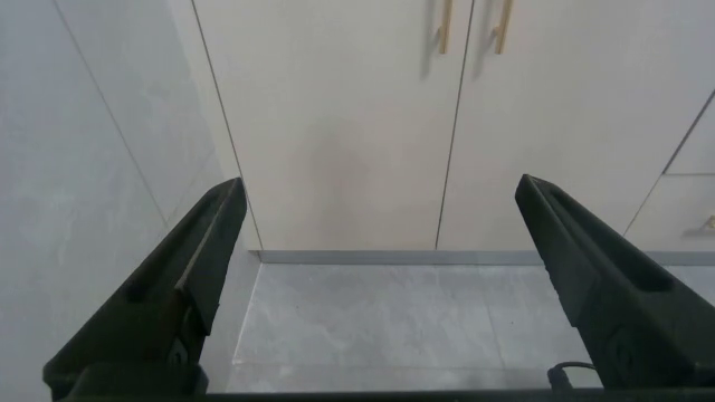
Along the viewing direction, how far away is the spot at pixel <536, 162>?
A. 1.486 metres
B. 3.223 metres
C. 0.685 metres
C.
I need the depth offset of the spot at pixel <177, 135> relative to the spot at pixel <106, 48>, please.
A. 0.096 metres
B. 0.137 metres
B.
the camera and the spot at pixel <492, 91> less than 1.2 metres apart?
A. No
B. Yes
B.
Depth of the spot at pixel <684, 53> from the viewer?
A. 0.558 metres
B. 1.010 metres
A.
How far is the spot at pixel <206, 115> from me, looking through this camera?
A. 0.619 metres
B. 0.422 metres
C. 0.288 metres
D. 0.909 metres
A.
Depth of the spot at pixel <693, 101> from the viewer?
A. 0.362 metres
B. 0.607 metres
B.
